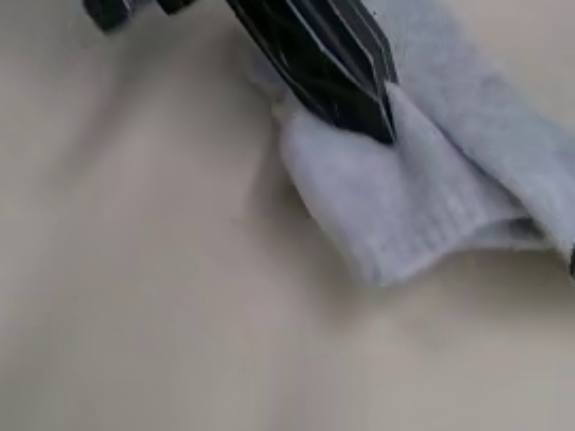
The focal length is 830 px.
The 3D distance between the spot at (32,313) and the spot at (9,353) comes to 13 millimetres.
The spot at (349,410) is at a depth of 210 millimetres.
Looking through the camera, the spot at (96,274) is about 238 millimetres away.
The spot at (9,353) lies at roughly 220 millimetres from the camera.
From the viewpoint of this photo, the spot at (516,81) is 280 millimetres away.
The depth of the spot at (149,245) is 245 millimetres.
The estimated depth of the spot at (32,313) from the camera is 229 millimetres.
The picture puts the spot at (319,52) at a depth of 233 millimetres.
